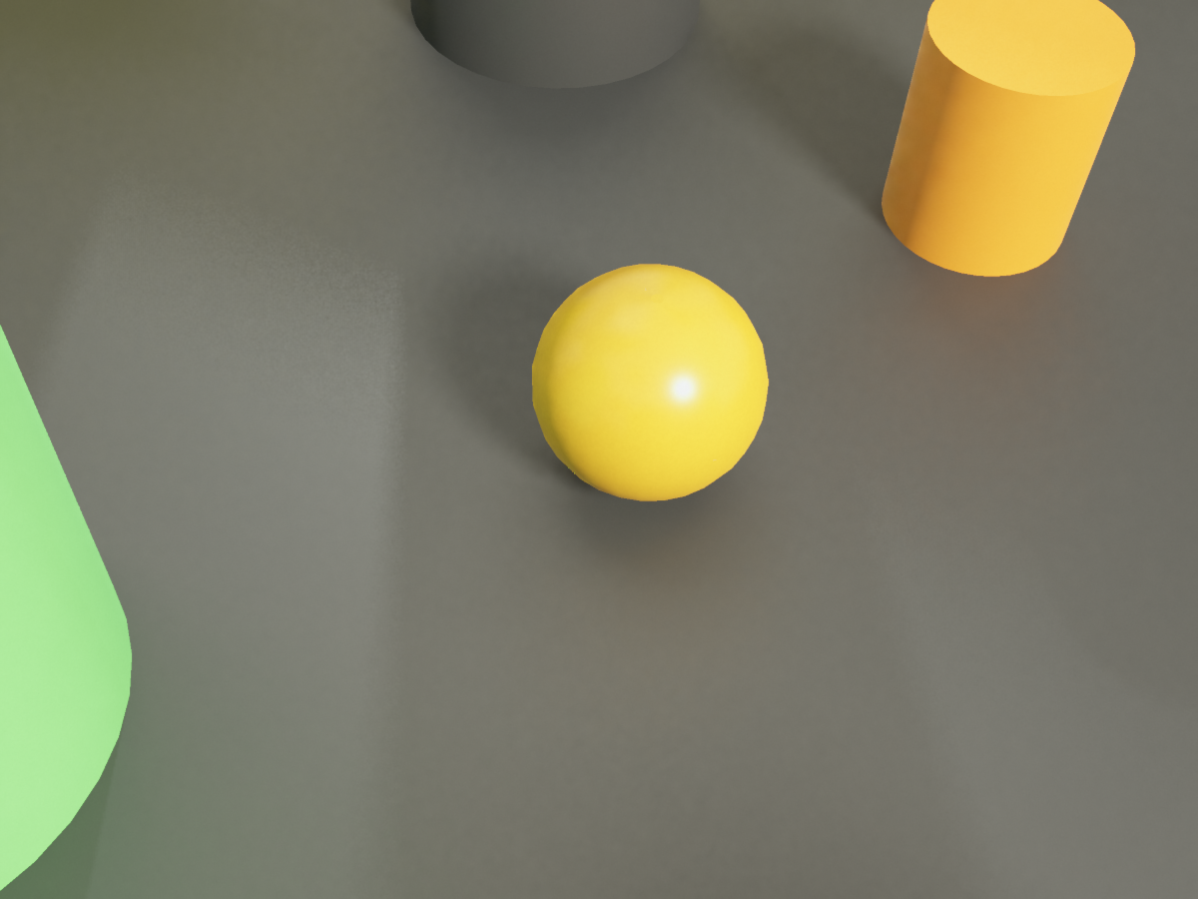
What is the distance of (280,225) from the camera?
0.304 metres

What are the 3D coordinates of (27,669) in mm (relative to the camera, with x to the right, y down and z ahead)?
(-79, 31, 191)

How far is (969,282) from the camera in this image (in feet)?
0.987

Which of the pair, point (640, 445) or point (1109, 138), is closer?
point (640, 445)

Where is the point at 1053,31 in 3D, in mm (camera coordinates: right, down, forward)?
(92, -85, 279)

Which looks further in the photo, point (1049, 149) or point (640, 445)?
point (1049, 149)

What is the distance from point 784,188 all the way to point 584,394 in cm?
11.0

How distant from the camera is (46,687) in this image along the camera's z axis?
197mm

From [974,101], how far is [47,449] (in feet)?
0.603

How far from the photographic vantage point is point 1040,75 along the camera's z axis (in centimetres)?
26.9

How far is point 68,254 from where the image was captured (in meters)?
0.296

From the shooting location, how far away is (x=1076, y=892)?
0.704 ft

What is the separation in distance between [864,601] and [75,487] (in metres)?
0.147

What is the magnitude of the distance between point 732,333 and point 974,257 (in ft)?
0.291

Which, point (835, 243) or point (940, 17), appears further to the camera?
point (835, 243)

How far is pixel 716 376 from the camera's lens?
0.759 ft

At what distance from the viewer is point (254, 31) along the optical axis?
350 millimetres
